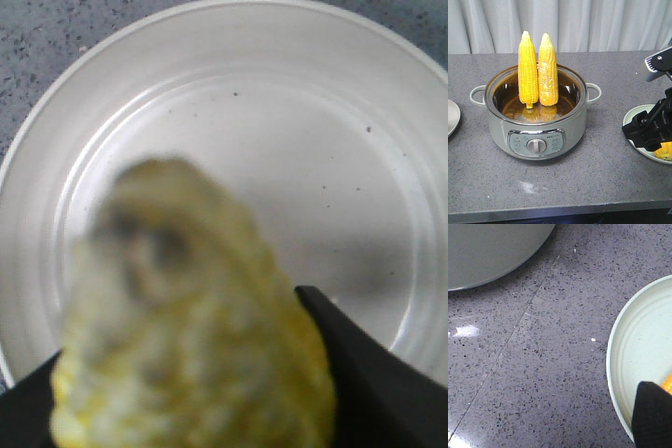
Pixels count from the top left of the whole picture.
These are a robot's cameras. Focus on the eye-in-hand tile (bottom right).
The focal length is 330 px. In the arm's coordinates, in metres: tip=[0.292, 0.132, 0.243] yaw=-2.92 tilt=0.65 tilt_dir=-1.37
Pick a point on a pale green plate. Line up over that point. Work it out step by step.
Pale green plate: at (647, 340)
Where the gripper would land: (532, 413)
Gap right in the picture ≈ 0.110 m
Gap up in the picture ≈ 0.069 m
Picture right, in the arm's axes = (cos(yaw), sin(yaw)) = (cos(-2.92), sin(-2.92)) = (-0.976, -0.220)
Picture up, in the arm's axes = (-sin(yaw), cos(yaw)) = (0.220, -0.976)
Move = gap right · picture right + gap up · picture up = 0.110 · (-0.976, -0.220) + 0.069 · (0.220, -0.976) = (-0.092, -0.092) m
Target = tip + move = (0.292, 0.132) + (-0.092, -0.092) = (0.200, 0.040) m
Length of the move = √((-0.092)² + (-0.092)²) = 0.130 m
Lined up before the move (within 0.02 m)? 0.130 ≥ 0.02, so no
